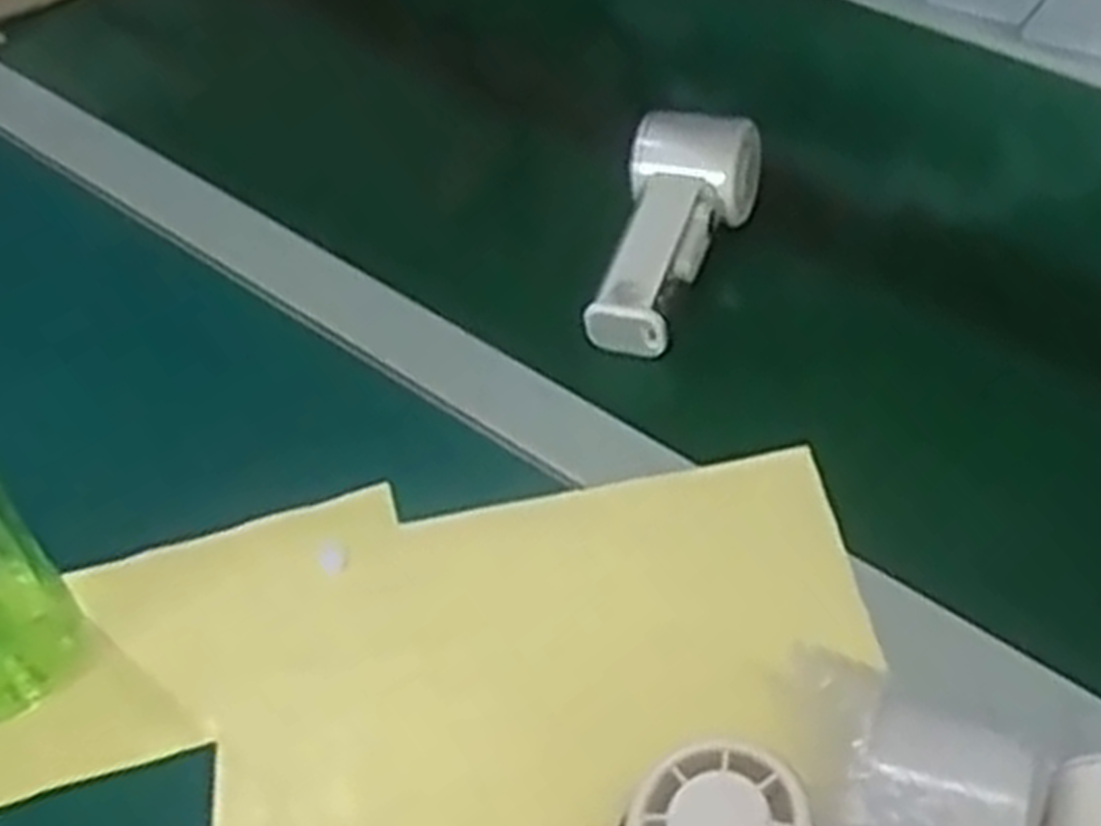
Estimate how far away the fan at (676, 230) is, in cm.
71.6
